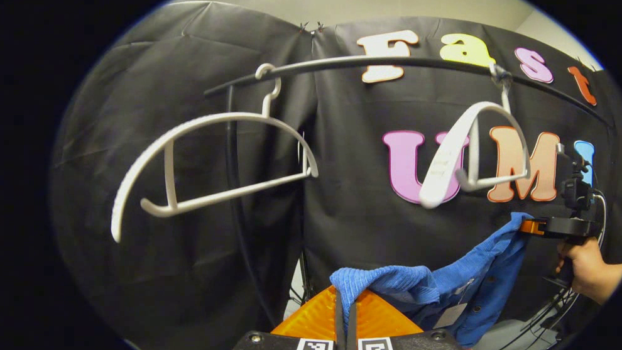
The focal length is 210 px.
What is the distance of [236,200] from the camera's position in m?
0.292

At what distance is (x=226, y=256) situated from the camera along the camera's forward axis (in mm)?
534

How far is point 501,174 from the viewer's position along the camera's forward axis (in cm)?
43.3

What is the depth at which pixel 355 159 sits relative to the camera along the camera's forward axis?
77.2 cm

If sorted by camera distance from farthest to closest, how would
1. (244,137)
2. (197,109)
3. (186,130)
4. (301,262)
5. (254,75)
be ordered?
(301,262), (244,137), (197,109), (254,75), (186,130)

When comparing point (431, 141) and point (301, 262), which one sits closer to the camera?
point (431, 141)

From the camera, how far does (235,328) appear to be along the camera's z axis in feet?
1.608

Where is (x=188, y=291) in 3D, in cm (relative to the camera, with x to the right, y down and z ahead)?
(-38.0, 35.8, 41.1)

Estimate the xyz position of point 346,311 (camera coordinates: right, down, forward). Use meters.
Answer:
(0.016, 0.085, 0.086)

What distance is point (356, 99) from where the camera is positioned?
2.543 feet

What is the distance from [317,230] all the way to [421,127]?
65.0 cm

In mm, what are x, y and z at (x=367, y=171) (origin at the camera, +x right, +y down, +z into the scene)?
(213, -18, 746)

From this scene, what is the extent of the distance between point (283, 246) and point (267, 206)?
0.782 feet

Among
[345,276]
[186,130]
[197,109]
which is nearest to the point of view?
[345,276]

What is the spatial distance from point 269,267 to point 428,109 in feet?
3.033

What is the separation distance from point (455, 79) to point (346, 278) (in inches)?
32.40

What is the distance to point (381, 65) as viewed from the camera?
215 millimetres

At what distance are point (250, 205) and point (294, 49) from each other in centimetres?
88.4

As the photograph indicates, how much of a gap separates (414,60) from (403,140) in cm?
50.3

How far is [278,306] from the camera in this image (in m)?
0.797

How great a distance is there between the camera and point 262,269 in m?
0.692

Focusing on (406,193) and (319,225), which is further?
(319,225)

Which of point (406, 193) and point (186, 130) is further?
point (406, 193)
